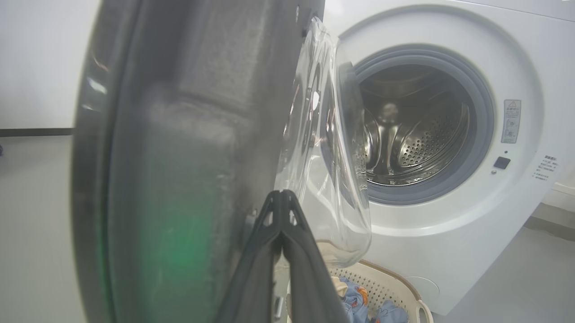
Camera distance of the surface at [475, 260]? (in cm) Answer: 46.9 centimetres
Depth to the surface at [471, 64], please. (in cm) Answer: 35.9 centimetres
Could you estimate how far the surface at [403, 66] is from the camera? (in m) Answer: 0.400 metres
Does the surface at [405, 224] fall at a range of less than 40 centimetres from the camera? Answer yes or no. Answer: No
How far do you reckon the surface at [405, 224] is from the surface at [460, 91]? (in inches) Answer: 12.0 inches
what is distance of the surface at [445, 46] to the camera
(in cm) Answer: 36.1 centimetres
